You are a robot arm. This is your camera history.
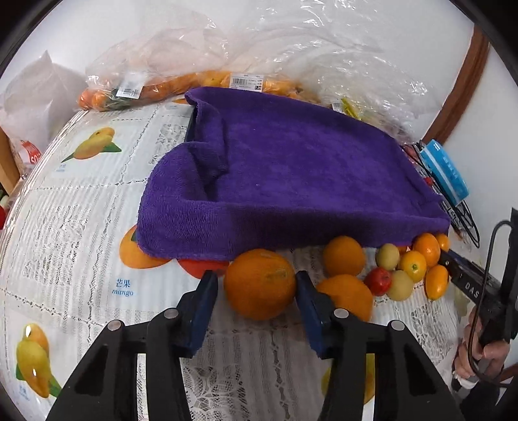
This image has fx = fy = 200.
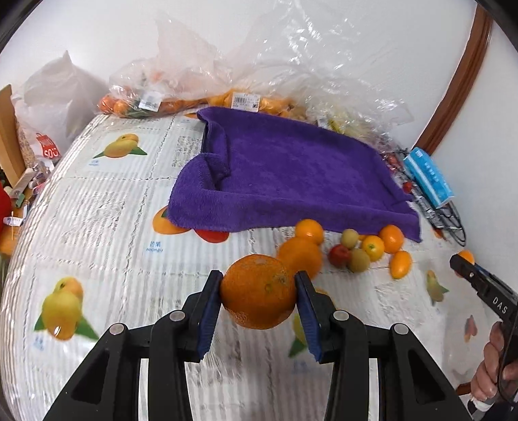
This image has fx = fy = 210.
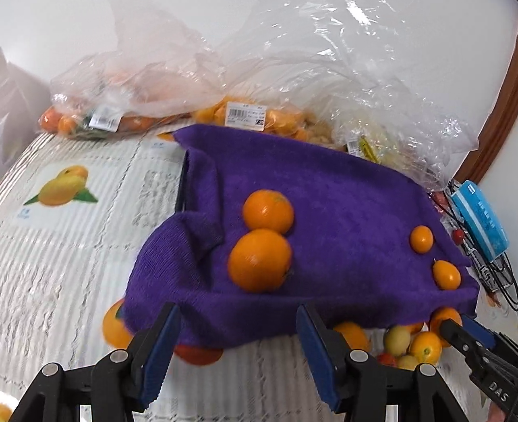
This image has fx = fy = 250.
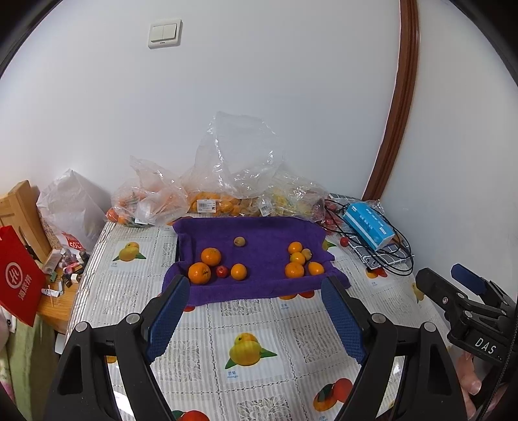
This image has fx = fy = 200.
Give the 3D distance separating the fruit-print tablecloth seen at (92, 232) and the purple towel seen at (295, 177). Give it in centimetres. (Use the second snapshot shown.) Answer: Around 26.6 cm
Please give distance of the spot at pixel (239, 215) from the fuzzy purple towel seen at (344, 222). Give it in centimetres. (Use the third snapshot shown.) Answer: Around 11.4 cm
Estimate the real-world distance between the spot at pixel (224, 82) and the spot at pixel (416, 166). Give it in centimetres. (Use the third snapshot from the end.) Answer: Around 47.3 cm
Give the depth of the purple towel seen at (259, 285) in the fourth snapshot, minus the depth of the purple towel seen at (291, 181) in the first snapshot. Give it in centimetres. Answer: 17.1 cm
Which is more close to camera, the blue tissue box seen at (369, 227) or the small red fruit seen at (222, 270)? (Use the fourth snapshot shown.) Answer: The small red fruit
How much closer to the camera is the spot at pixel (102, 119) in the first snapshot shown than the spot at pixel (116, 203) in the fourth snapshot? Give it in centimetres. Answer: 22.5 cm
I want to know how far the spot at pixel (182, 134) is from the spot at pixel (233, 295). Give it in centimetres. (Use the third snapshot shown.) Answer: Around 17.2 cm
